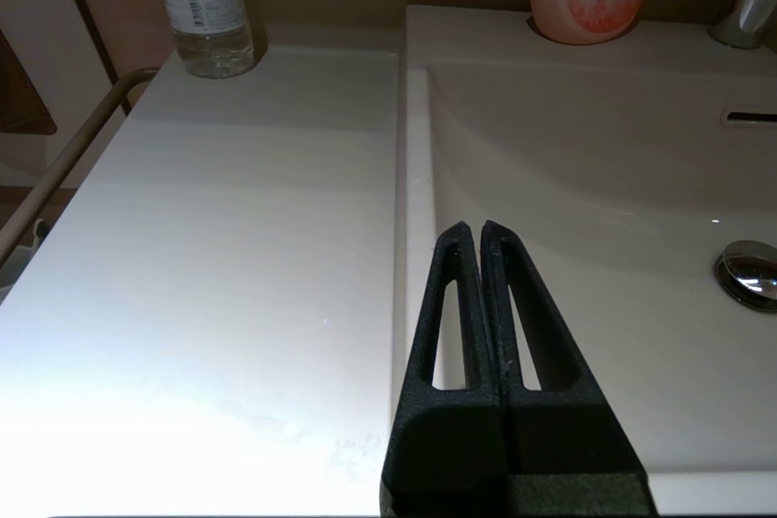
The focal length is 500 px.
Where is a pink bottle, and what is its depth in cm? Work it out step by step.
Pixel: (586, 8)
Opposite edges: (532, 11), (637, 11)
Apparent span = 637 - 532 = 105 px
Physical span ≈ 9.2 cm
Distance from the camera = focal length * physical span / apparent span = 500 * 9.2 / 105 = 43.8 cm
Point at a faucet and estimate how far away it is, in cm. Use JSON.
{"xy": [739, 31], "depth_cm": 44.2}
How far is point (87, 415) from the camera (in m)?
0.25
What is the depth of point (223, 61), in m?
0.45
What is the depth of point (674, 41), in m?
0.45
